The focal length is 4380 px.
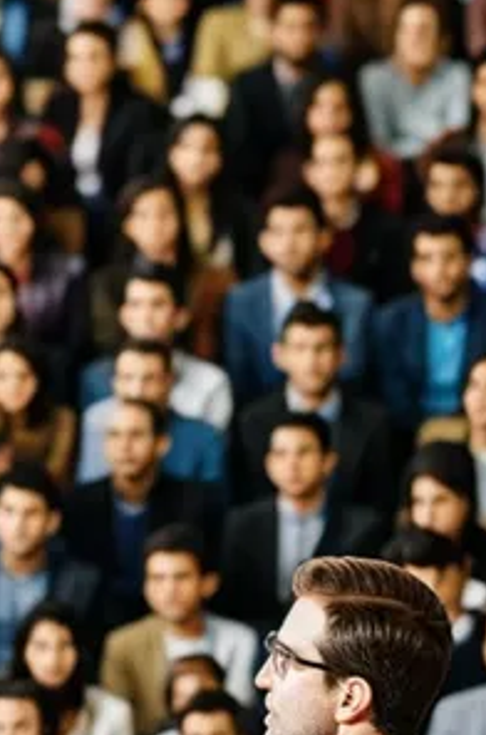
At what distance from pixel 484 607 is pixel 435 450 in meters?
0.49

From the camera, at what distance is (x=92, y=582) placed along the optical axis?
910 cm

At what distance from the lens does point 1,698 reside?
8.22 meters

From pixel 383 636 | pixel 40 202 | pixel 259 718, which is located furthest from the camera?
pixel 40 202

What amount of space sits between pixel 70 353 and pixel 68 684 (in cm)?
190

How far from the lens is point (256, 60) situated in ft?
40.0

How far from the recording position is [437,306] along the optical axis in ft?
33.8

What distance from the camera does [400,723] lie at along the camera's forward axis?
4020 millimetres

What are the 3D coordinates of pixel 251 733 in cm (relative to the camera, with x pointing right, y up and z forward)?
(2, -71, 848)

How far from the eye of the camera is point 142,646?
888cm

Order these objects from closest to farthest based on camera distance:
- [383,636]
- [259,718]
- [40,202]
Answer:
[383,636] < [259,718] < [40,202]

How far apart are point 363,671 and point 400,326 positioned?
20.8ft

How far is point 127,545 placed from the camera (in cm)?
943

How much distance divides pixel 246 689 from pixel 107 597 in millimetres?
521

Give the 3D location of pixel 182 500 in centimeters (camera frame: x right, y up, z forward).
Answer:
(-13, -29, 944)

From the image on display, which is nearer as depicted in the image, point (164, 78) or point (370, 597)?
point (370, 597)

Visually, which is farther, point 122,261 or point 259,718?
point 122,261

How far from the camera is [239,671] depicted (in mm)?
8841

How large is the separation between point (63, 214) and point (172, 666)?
7.85 ft

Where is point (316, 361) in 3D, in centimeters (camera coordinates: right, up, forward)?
(16, 1, 973)

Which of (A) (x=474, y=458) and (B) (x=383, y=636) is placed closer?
(B) (x=383, y=636)

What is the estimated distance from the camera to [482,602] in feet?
29.0

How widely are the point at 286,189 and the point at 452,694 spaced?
7.01 feet
